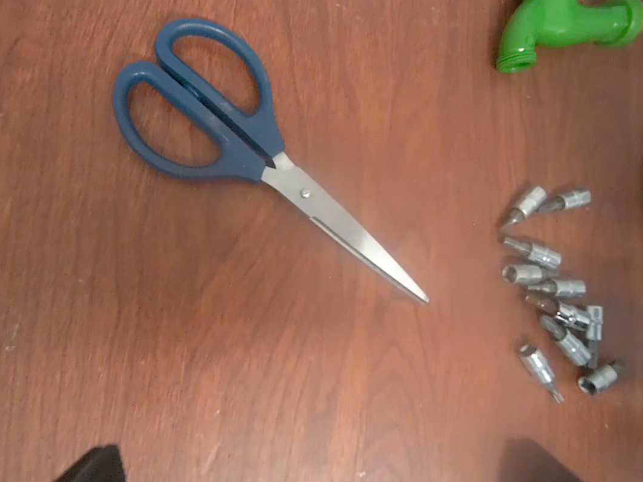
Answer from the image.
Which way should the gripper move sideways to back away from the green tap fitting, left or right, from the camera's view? left
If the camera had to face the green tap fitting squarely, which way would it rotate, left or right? right
